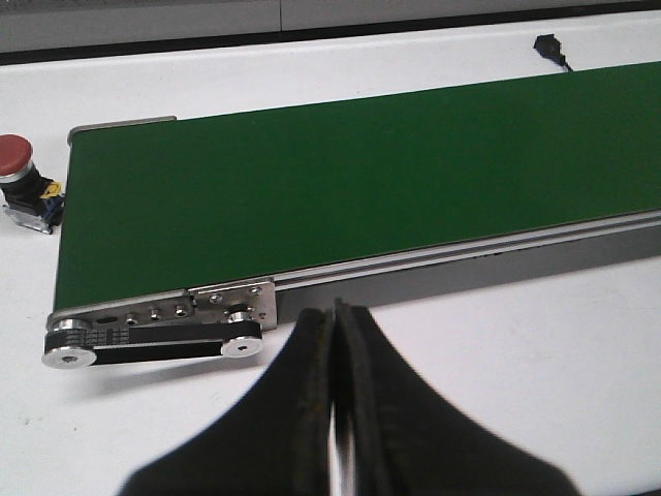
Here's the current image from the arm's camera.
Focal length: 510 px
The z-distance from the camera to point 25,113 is 48.9 centimeters.
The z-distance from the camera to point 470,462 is 6.2 centimeters.
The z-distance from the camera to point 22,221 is 40.5 centimeters.
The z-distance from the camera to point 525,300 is 38.5 centimeters.
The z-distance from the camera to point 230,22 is 54.3 centimeters.
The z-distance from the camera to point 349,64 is 54.7 centimeters.
